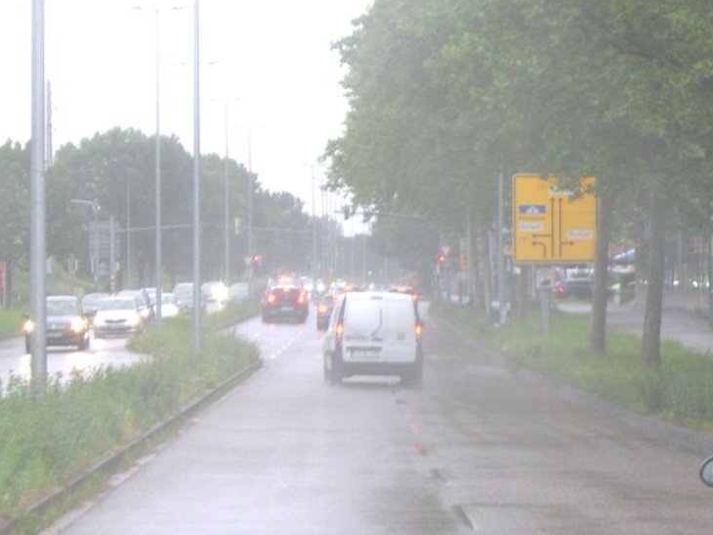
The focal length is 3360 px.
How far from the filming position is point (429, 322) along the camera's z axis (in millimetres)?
63565

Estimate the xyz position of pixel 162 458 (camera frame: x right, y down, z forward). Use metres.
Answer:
(-1.84, 1.79, 31.78)

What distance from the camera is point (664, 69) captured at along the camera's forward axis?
57.3m

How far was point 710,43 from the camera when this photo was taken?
5003cm

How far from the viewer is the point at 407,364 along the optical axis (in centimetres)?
6354

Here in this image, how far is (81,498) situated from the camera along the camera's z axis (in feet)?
76.3

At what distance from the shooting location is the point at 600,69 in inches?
2200

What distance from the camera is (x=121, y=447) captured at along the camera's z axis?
2926 cm

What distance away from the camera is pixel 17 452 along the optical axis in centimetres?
2080

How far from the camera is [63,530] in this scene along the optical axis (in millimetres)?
21429
